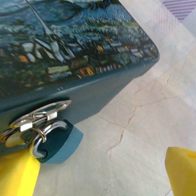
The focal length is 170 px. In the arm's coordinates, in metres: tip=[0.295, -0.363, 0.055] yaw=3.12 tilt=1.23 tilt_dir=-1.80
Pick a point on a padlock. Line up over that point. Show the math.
Padlock: at (60, 145)
Going straight down, the gripper lands at: (76, 173)
Error right in the image ≈ -0.022 m
Error up in the image ≈ 0.004 m
Image right, in the arm's axes = (cos(yaw), sin(yaw)) = (cos(3.12), sin(3.12)) = (-1.000, 0.022)
Image up, in the arm's axes = (-sin(yaw), cos(yaw)) = (-0.022, -1.000)
Move = error right × image right + error up × image up = -0.022 × (-1.000, 0.022) + 0.004 × (-0.022, -1.000) = (0.022, -0.004) m
New position = tip + move = (0.295, -0.363) + (0.022, -0.004) = (0.317, -0.367) m
Length of the move = √(0.022² + (-0.004)²) = 0.022 m
Lined up already (within 0.02 m)? 0.022 ≥ 0.02, so no
